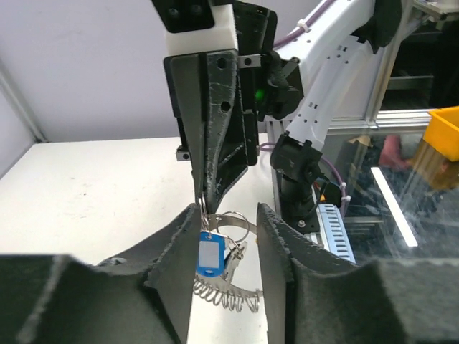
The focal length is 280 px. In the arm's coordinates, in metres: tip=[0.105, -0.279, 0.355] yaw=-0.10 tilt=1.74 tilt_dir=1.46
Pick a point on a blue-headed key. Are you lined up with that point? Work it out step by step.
Blue-headed key: at (210, 258)
Spot straight below the gripper: below the image
Offset right in the image ≈ -0.019 m
Offset up in the image ≈ 0.007 m
Image right, in the arm's axes = (cos(yaw), sin(yaw)) = (cos(-0.10), sin(-0.10)) = (0.995, -0.100)
Image up, in the arm's axes = (-sin(yaw), cos(yaw)) = (0.100, 0.995)
Move = offset right × image right + offset up × image up = -0.019 × (0.995, -0.100) + 0.007 × (0.100, 0.995) = (-0.018, 0.009) m
Goal = tip + move = (0.105, -0.279) + (-0.018, 0.009) = (0.087, -0.270) m
Length of the move = √((-0.018)² + 0.009²) = 0.02012 m
Lined up (within 0.02 m)? 0.02012 ≥ 0.02, so no
